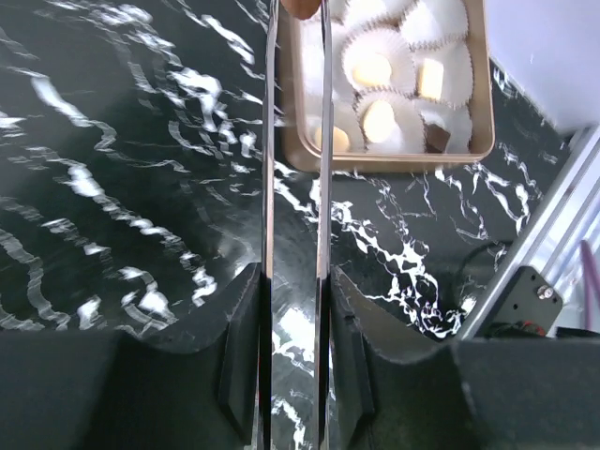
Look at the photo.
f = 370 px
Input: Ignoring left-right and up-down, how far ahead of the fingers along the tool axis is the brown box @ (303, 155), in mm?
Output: 160
